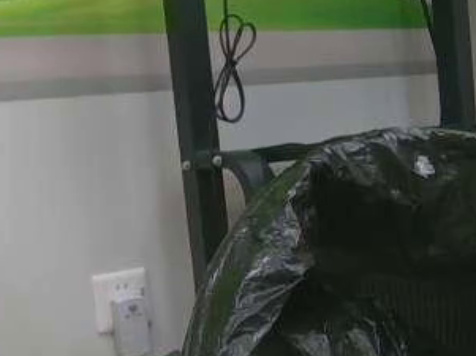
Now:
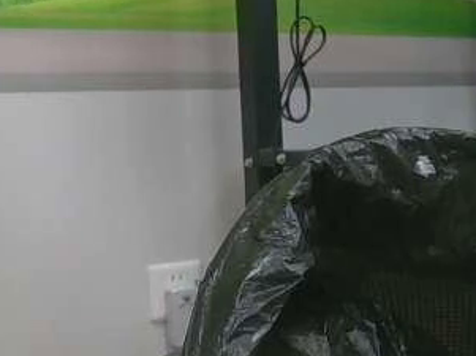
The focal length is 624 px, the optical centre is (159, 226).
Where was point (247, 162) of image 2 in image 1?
[185, 165]
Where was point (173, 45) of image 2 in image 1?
[102, 48]
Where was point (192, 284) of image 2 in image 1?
[136, 293]
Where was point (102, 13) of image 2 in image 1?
[26, 19]
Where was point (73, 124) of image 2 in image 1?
[3, 135]
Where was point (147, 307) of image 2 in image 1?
[94, 319]
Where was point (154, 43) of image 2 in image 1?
[83, 48]
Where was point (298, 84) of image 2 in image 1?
[230, 83]
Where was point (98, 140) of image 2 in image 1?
[31, 150]
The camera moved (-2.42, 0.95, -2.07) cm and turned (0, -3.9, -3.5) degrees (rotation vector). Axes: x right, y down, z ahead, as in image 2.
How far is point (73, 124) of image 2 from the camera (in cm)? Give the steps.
Match in image 1: (3, 135)
Lens distortion: small
Without the rotation = (3, 135) rotated by (0, 3.9, 3.5) degrees = (53, 128)
Disparity in x = 53 - 73 = -20 px
Pixels from centre = 53 - 159 = -106 px
Depth = (focal length * move right - pixels from centre * move ahead) / disparity = (624 * (-2.42) - (-106) * (-2.07)) / (-20) = (-1510.08 - 219.42) / (-20) = -1729.5 / (-20) = 86.5 cm
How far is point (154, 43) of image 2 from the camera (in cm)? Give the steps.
Match in image 1: (83, 48)
Lens distortion: small
Without the rotation = (83, 48) rotated by (0, 3.9, 3.5) degrees = (137, 46)
Disparity in x = 137 - 154 = -17 px
Pixels from centre = 137 - 159 = -22 px
Depth = (focal length * move right - pixels from centre * move ahead) / disparity = (624 * (-2.42) - (-22) * (-2.07)) / (-17) = (-1510.08 - 45.54) / (-17) = -1555.62 / (-17) = 91.5 cm
